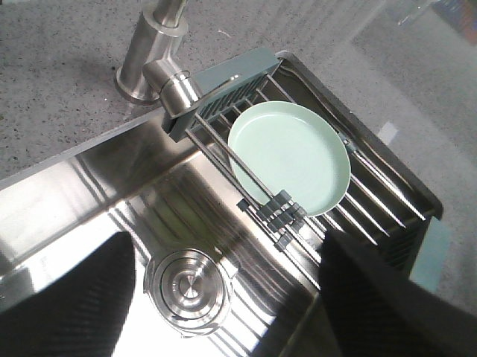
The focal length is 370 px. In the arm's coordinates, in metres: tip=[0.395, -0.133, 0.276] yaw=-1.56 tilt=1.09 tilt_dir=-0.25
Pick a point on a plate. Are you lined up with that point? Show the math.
Plate: pixel (291, 159)
Where the gripper would land if lowered straight down: below the picture
Offset right in the picture: about 0.229 m
Offset up in the picture: about 0.290 m
Picture right, in the arm's axes = (cos(yaw), sin(yaw)) = (cos(-1.56), sin(-1.56)) = (0.011, -1.000)
Picture up, in the arm's axes = (-sin(yaw), cos(yaw)) = (1.000, 0.011)
Move = offset right * picture right + offset up * picture up = 0.229 * (0.011, -1.000) + 0.290 * (1.000, 0.011) = (0.293, -0.226) m
Goal = tip + move = (0.395, -0.133) + (0.293, -0.226) = (0.688, -0.359) m
Distance to move = sqrt(0.293^2 + (-0.226)^2) = 0.370 m
Lined up (within 0.02 m)? 0.370 >= 0.02, so no
